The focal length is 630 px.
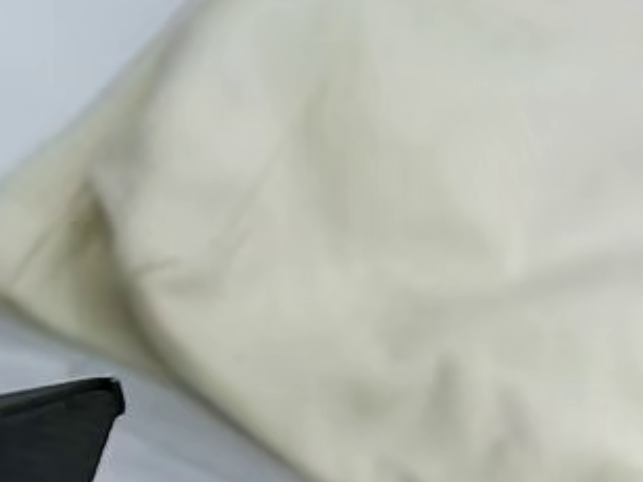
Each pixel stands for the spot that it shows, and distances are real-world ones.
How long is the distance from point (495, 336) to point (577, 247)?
0.162 feet

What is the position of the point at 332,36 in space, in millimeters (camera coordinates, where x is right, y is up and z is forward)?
(4, 54, 185)

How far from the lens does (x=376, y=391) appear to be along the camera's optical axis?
13.3 cm

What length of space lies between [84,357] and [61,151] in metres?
0.043

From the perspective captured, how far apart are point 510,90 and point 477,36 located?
0.068ft

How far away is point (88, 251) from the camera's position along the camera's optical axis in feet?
0.429

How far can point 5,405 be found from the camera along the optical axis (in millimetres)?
80

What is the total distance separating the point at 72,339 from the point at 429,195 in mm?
91

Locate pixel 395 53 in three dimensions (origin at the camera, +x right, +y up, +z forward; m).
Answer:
(0.022, 0.052, 0.191)

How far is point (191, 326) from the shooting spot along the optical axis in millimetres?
126

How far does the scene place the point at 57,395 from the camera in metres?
0.090

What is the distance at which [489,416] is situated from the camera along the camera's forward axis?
13.5cm

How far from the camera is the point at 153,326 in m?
0.124

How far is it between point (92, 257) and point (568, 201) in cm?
13.3

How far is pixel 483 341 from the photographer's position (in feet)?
0.488

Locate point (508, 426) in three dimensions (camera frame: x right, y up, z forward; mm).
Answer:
(42, -42, 135)

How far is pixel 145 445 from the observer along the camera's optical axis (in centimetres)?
11.6

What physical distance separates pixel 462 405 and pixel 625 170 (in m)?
0.120
